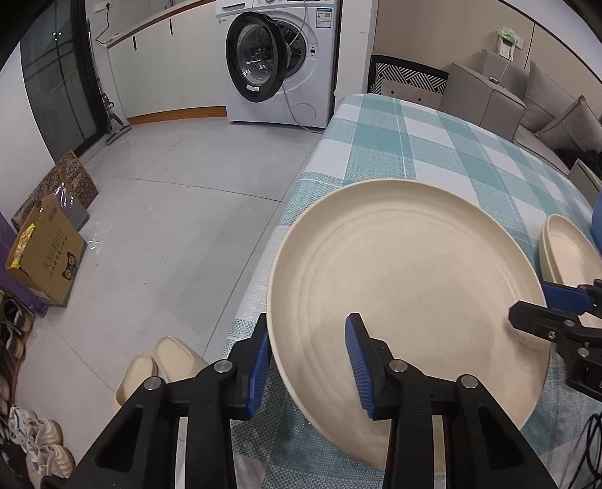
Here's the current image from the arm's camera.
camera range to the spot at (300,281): 146 mm
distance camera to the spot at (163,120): 1525 mm
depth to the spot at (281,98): 1113 mm
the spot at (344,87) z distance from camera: 1024 mm
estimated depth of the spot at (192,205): 888 mm
